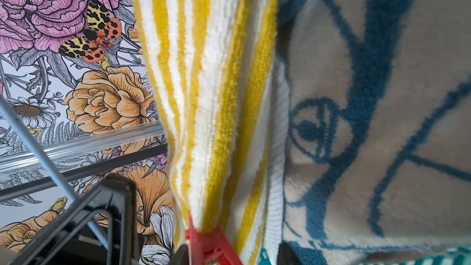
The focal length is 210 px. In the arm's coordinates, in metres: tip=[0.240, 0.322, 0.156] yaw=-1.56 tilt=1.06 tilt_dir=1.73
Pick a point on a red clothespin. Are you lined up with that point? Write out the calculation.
Red clothespin: at (214, 244)
Where the gripper would land if lowered vertically: (234, 252)
Offset right in the image ~ -0.006 m
Offset up in the image ~ 0.002 m
Image right, in the arm's axes = (cos(yaw), sin(yaw)) = (cos(-1.56), sin(-1.56)) = (0.011, -1.000)
Image up, in the arm's axes = (-sin(yaw), cos(yaw)) = (1.000, 0.011)
Move = offset right * image right + offset up * image up = -0.006 * (0.011, -1.000) + 0.002 * (1.000, 0.011) = (0.002, 0.006) m
New position = tip + move = (0.240, 0.322) + (0.002, 0.006) = (0.242, 0.328) m
Length of the move = sqrt(0.002**2 + 0.006**2) = 0.006 m
Lined up (within 0.02 m)? 0.006 < 0.02, so yes
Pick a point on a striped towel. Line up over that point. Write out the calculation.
Striped towel: at (214, 64)
Where the gripper would land if lowered vertically: (234, 252)
Offset right in the image ~ -0.025 m
Offset up in the image ~ 0.071 m
Image right, in the arm's axes = (cos(yaw), sin(yaw)) = (cos(-1.56), sin(-1.56)) = (0.011, -1.000)
Image up, in the arm's axes = (-sin(yaw), cos(yaw)) = (1.000, 0.011)
Move = offset right * image right + offset up * image up = -0.025 * (0.011, -1.000) + 0.071 * (1.000, 0.011) = (0.071, 0.026) m
New position = tip + move = (0.240, 0.322) + (0.071, 0.026) = (0.311, 0.348) m
Length of the move = sqrt(0.071**2 + 0.026**2) = 0.076 m
Lined up to begin with (within 0.02 m)? 0.076 >= 0.02, so no
